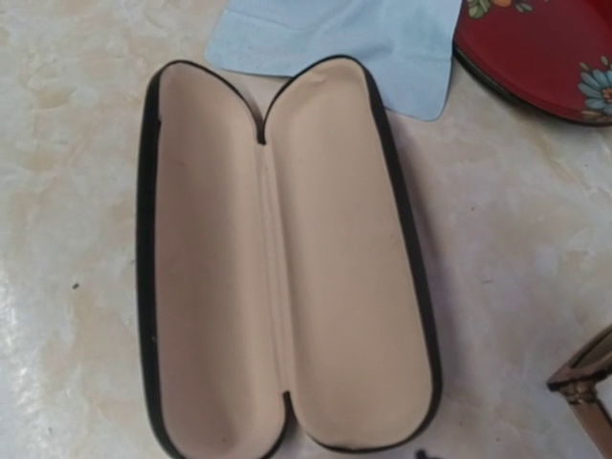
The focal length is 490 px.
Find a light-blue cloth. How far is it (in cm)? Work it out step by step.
Pixel: (400, 38)
Edge pixels: (217, 25), (450, 61)
Span in pixels = √((450 − 217)² + (61 − 25)²) = 236 px
True span ≈ 12.9 cm
Distance from the camera = focal length × true span ÷ span in pixels = 490 × 12.9 ÷ 236 = 26.8 cm
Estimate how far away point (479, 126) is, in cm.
25.1
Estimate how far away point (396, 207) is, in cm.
18.0
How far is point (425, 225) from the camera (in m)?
0.225
